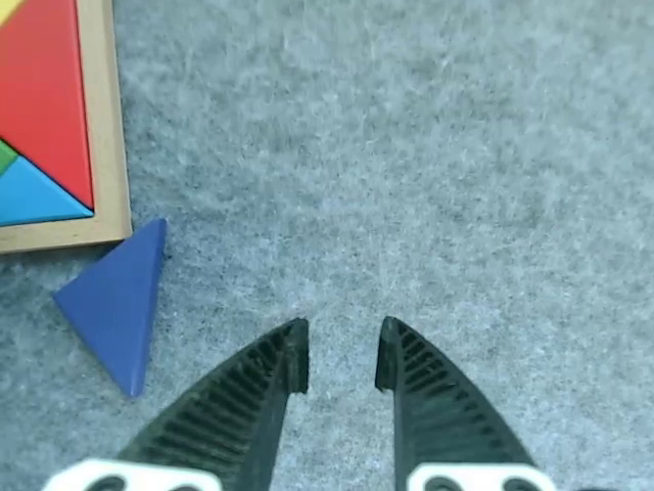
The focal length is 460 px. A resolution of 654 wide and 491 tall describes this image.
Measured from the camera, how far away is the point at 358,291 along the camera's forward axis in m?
0.177

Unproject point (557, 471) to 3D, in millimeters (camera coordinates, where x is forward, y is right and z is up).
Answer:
(176, 84, -86)

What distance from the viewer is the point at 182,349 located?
0.173m

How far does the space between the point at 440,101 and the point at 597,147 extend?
0.065 m

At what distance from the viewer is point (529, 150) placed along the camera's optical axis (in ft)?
0.598

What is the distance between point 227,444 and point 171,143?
12.7cm

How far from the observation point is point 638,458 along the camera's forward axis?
178 mm

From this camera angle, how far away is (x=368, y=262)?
0.178 metres

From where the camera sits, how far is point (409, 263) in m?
0.179

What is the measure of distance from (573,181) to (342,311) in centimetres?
10.4

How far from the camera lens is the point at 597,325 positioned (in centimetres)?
18.0

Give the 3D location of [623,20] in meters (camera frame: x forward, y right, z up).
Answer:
(0.187, 0.117, 0.092)

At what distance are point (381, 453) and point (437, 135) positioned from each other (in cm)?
12.4

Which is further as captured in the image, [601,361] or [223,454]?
[601,361]

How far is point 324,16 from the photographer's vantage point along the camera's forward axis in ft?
0.598

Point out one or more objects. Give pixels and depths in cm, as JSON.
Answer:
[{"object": "dark blue triangle", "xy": [113, 301], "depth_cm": 16.4}]

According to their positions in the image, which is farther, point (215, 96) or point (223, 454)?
point (215, 96)
